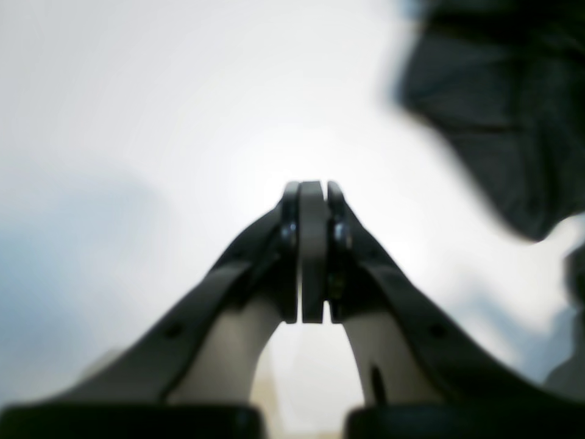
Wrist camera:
- If I'm looking through this camera, how far away is pixel 145,22?
- Close to 203 mm.
- If I'm looking through this camera, how far away is the shirt seen at 522,122?
- Close to 231 mm.
- If I'm looking through this camera, how far away is pixel 67,79?
- Close to 194 mm.
- If I'm looking through this camera, how far away is pixel 391,85?
- Close to 231 mm.
- If I'm looking through this camera, how far away is pixel 54,172?
- Close to 199 mm.
